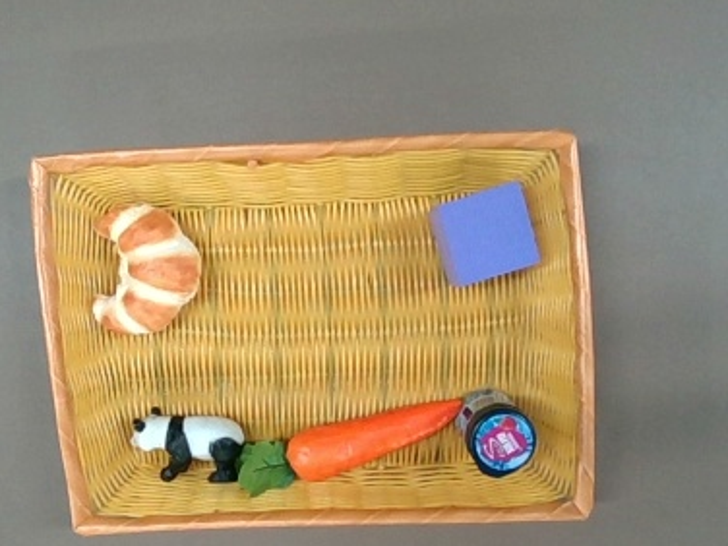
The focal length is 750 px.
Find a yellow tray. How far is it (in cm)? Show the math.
Location: (328, 510)
Edges: (46, 350), (592, 322)
Span in pixels = √((592 − 46)² + (350 − 322)²) = 547 px
Physical span ≈ 40.1 cm
Depth = focal length × physical span ÷ span in pixels = 750 × 40.1 ÷ 547 = 55.0 cm
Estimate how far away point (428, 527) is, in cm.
62.6
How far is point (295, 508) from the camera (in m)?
0.576
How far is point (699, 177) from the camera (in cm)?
59.1
